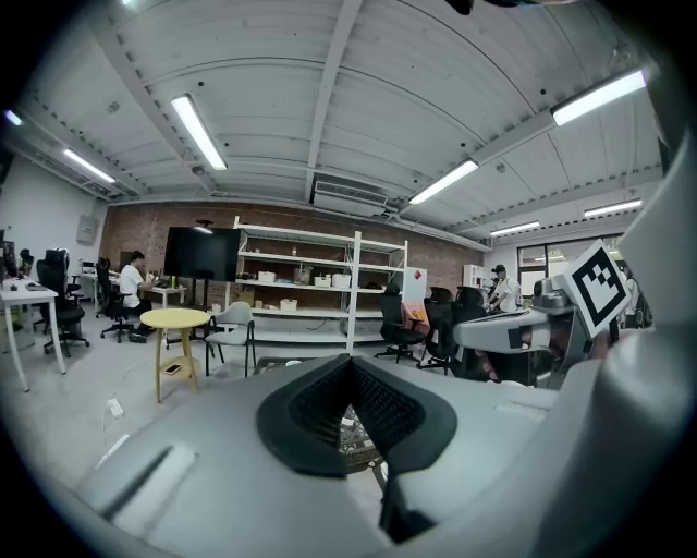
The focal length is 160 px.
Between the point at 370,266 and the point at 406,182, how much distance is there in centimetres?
157.0

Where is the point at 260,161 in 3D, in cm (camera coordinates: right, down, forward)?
(-120.9, -161.5, 188.5)

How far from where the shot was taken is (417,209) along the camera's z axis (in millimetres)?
3378

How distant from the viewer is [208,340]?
1.293 metres

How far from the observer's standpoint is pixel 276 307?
236.5cm

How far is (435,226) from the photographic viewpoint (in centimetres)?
410.1

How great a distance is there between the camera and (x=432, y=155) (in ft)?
5.742

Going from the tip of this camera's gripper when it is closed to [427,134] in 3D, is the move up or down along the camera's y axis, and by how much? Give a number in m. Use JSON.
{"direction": "up", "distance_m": 1.701}

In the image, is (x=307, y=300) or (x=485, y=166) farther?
(x=307, y=300)

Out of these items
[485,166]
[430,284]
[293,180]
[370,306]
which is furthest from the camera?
[430,284]

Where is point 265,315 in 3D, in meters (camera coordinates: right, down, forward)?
(-1.498, 0.717, 2.801)

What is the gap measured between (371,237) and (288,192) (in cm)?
198.0

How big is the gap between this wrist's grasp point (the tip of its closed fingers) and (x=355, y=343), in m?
2.980

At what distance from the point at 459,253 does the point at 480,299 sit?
12.899ft

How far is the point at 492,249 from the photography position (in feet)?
13.670

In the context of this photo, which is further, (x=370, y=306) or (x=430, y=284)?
(x=430, y=284)

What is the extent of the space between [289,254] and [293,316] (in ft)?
3.832

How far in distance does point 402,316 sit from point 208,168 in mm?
4250

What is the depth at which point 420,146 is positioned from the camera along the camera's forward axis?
1.652 meters

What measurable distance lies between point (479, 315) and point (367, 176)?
8.132 feet

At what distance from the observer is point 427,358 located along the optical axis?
227.0 cm

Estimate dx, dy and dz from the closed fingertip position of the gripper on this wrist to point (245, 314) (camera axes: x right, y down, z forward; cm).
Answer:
(-119.2, 39.1, 161.6)

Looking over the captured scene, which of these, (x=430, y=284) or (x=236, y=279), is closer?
(x=236, y=279)

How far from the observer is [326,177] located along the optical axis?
2505 mm

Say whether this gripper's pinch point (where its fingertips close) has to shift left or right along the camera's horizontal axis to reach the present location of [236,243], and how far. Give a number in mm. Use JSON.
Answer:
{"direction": "left", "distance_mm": 1417}

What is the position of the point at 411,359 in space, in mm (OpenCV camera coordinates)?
(972, 1253, 2248)

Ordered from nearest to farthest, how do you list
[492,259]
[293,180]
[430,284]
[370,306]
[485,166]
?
1. [485,166]
2. [293,180]
3. [370,306]
4. [430,284]
5. [492,259]
